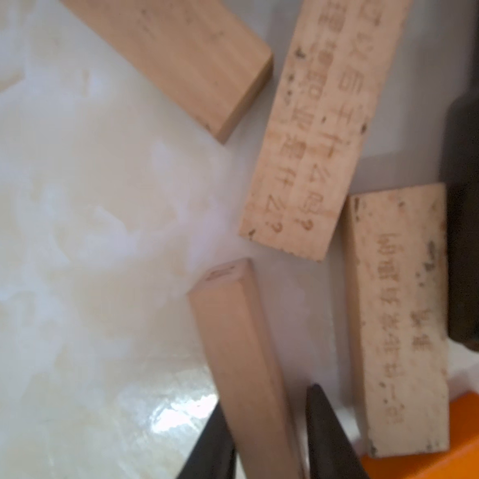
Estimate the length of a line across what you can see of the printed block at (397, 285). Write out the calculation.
True size: about 7.5 cm
Edge pixels: (392, 190), (408, 454)
Size in pixels = sqrt((408 - 392)^2 + (454 - 190)^2) = 264 px
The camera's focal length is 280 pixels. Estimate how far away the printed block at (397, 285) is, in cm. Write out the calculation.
Depth = focal length * true size / size in pixels = 280 * 7.5 / 264 = 8.0 cm
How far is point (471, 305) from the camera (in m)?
0.067
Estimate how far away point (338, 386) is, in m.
0.096
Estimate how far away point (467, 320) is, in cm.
6.8
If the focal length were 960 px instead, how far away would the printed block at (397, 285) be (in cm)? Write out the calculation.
Depth = focal length * true size / size in pixels = 960 * 7.5 / 264 = 27.3 cm
